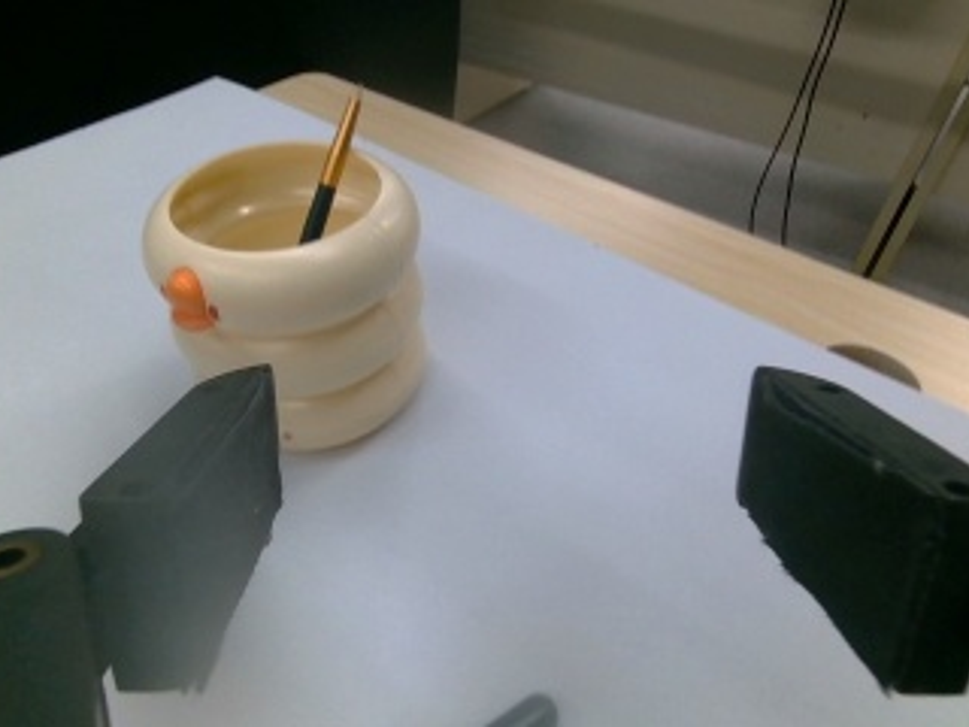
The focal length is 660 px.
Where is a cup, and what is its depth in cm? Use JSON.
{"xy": [304, 310], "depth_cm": 22.1}
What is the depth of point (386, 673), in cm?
21.4
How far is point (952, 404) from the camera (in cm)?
31.8
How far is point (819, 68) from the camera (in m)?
1.188
